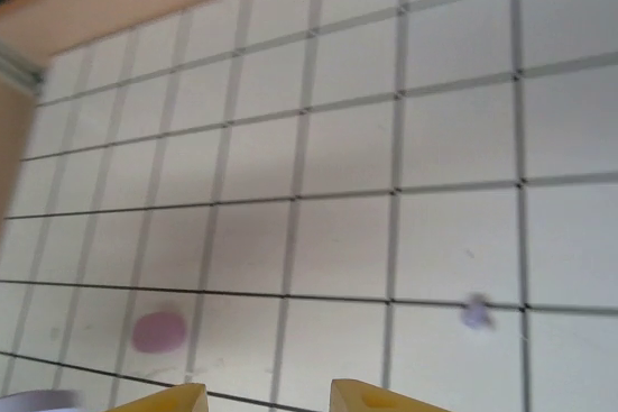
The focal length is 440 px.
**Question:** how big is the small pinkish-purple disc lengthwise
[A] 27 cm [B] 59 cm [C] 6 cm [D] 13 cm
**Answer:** C

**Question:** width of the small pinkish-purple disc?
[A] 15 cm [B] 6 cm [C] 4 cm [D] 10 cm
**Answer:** C

